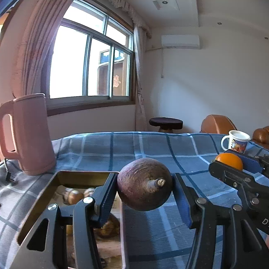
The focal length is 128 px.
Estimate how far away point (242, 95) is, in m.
1.85
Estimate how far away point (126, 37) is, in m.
1.93
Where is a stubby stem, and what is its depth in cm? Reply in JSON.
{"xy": [160, 183], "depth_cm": 8.6}
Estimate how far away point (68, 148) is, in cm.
40.1
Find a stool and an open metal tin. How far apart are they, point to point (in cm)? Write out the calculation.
Stool: at (166, 122), depth ~ 212.5 cm
Open metal tin: at (84, 175), depth ~ 24.5 cm
Gap in the image plane ~ 65.4 cm
Depth gap = 212.5 - 24.5 = 188.0 cm
Straight-line distance = sqrt(gap in the image plane**2 + depth gap**2) = sqrt(65.4**2 + 188.0**2) = 199.1 cm
